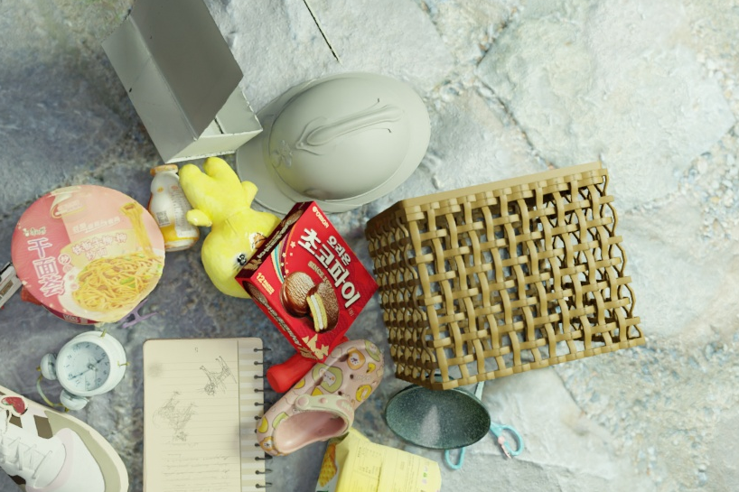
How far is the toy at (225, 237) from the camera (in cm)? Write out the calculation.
Endpoints: (194, 164), (243, 298)
True size ≈ 18.1 cm
Size in the image = √((243 − 194)² + (298 − 164)²) = 143 px
Focal length ≈ 830 px
Depth = focal length × true size / size in the image = 830 × 18.1 / 143 = 105.1 cm
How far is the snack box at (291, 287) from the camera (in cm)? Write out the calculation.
Endpoints: (270, 234), (349, 328)
True size ≈ 15.3 cm
Size in the image = √((349 − 270)² + (328 − 234)²) = 123 px
Depth = focal length × true size / size in the image = 830 × 15.3 / 123 = 103.2 cm
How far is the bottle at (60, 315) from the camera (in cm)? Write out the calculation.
Endpoints: (21, 287), (95, 324)
True size ≈ 10.6 cm
Size in the image = √((95 − 21)² + (324 − 287)²) = 83 px
Depth = focal length × true size / size in the image = 830 × 10.6 / 83 = 106.0 cm
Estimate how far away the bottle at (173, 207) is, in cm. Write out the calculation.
Endpoints: (155, 166), (184, 250)
True size ≈ 11.4 cm
Size in the image = √((184 − 155)² + (250 − 166)²) = 89 px
Depth = focal length × true size / size in the image = 830 × 11.4 / 89 = 106.3 cm
